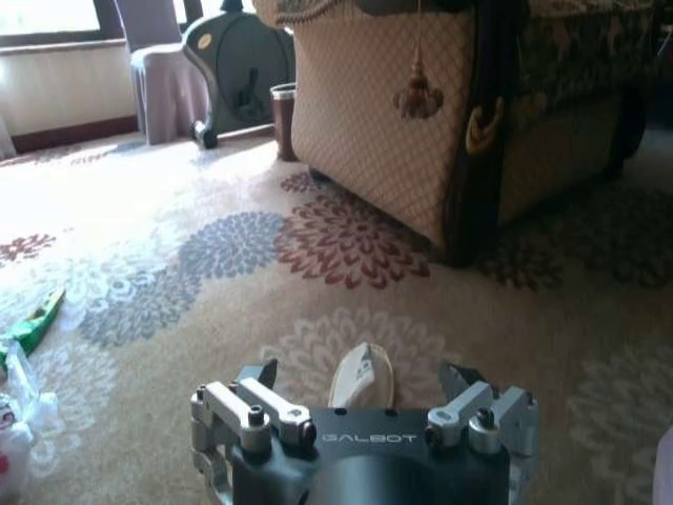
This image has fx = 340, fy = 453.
**Estimate how far from the lens the spot at pixel (22, 224) is. Roughly is fine.**
132 cm

**Could you work out the distance between the spot at pixel (446, 452) and the spot at pixel (478, 394)? Roughly is fine.**
4 cm

**Work out how far the spot at pixel (605, 338) is from the spot at pixel (585, 173). Roughly is fine.**
63 cm

